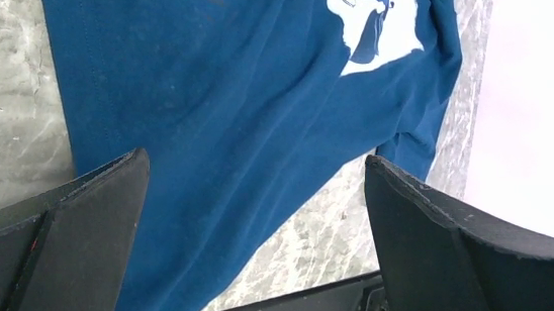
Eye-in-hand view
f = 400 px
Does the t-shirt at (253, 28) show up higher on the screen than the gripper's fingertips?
Yes.
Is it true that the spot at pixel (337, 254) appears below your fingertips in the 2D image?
Yes.
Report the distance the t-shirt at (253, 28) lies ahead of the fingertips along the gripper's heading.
14.6 centimeters.
